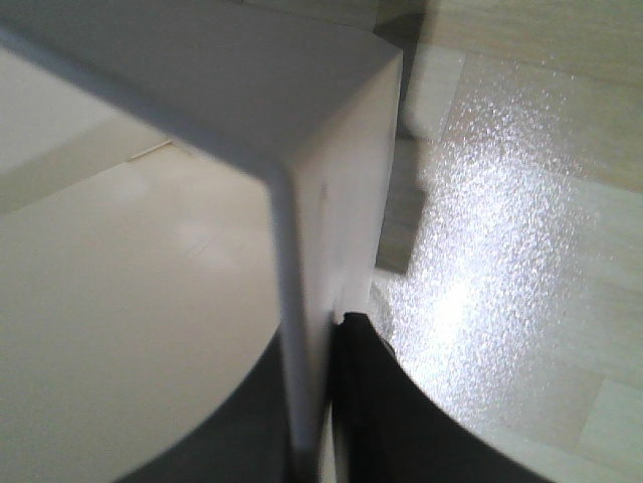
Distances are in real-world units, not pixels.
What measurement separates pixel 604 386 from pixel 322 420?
72.4 cm

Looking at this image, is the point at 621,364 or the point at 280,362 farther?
the point at 621,364

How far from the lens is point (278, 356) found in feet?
0.32

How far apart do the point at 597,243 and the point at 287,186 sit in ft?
2.36

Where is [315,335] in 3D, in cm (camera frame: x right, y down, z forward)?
(-0.1, 2.3, 10.4)

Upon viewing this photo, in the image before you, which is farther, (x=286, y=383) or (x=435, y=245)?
(x=435, y=245)

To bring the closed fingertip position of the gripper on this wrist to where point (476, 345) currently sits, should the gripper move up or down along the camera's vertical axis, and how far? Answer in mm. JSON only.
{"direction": "down", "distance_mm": 147}

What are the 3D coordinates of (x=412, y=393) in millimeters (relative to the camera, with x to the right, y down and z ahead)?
(15, 28, 84)

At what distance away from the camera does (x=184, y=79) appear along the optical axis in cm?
6.9

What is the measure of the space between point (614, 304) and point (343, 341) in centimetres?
70.3

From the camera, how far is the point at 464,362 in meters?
0.74

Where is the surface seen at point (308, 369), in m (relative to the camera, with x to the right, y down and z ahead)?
(-0.003, 0.028, 0.095)

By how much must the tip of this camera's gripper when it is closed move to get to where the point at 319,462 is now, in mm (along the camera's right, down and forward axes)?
(-1, 21, -12)

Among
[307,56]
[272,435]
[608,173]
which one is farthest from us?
[608,173]

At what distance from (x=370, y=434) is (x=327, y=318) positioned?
0.05 metres

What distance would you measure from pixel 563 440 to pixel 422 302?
275 millimetres

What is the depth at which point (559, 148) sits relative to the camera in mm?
672

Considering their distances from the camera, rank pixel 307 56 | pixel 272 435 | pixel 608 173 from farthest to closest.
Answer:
pixel 608 173
pixel 307 56
pixel 272 435

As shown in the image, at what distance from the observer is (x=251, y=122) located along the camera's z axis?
2.50 inches

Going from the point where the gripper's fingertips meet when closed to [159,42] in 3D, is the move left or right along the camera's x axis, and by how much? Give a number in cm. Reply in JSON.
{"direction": "left", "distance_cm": 2.6}

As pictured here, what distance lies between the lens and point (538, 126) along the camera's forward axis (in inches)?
26.59

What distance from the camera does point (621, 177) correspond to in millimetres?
656

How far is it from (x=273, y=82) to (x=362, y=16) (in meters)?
0.69

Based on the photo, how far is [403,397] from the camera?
0.08 m

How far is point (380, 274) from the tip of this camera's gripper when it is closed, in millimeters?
645

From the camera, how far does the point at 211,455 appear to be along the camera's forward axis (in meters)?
0.06

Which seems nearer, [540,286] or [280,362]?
[280,362]
